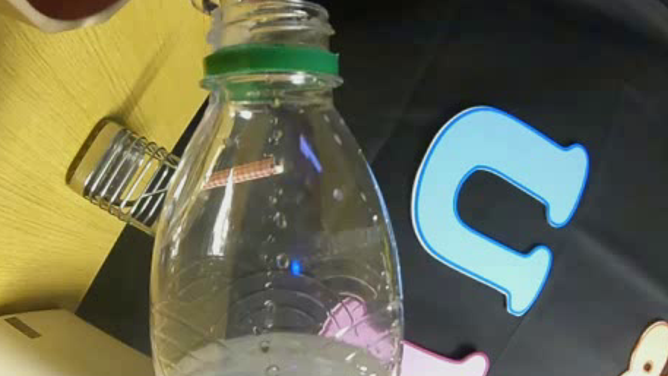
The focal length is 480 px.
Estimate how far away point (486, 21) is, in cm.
77.4
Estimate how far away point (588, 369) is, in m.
0.67
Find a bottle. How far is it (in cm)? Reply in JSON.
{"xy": [276, 291], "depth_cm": 9.5}
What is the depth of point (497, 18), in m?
0.78
